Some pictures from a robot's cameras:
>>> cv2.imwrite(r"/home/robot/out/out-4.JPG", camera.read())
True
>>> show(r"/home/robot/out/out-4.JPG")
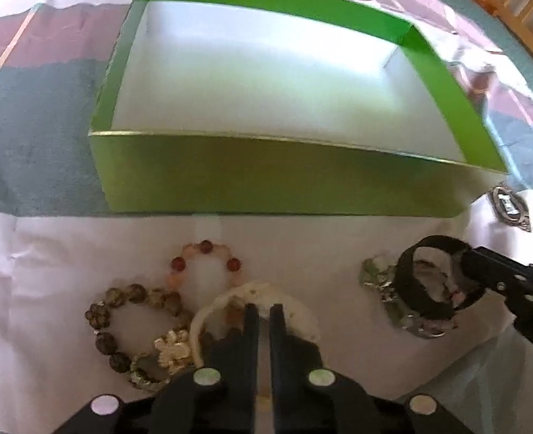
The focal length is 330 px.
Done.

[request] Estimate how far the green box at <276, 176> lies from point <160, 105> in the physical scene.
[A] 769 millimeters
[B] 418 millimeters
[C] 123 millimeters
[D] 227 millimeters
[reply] C
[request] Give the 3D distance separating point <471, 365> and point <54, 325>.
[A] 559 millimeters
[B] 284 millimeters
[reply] B
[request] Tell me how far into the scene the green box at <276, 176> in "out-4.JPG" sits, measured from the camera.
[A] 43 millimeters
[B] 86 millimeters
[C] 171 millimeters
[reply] C
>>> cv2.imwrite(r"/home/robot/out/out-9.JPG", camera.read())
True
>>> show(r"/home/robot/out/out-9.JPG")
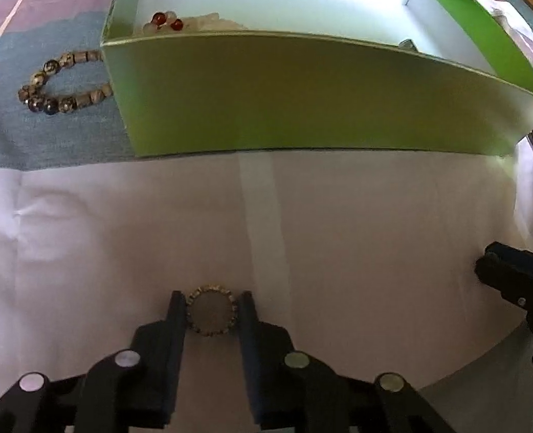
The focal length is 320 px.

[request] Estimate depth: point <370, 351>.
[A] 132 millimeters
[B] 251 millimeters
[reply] A
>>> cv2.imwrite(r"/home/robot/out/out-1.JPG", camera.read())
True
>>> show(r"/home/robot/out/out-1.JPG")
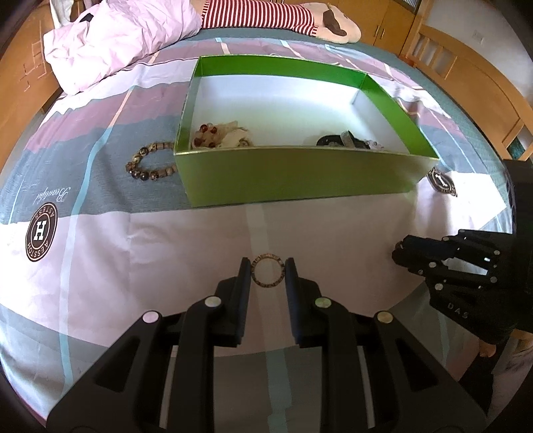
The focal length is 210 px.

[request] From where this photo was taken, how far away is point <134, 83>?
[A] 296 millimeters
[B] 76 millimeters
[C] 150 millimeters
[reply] A
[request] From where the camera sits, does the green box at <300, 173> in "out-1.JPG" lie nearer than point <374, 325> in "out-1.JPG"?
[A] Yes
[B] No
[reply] B
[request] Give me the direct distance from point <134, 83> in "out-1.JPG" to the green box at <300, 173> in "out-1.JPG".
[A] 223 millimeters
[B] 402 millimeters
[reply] B
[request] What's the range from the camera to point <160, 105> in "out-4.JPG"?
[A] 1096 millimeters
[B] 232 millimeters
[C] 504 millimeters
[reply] B
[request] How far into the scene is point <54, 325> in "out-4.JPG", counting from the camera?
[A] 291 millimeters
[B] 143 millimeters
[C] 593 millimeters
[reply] B
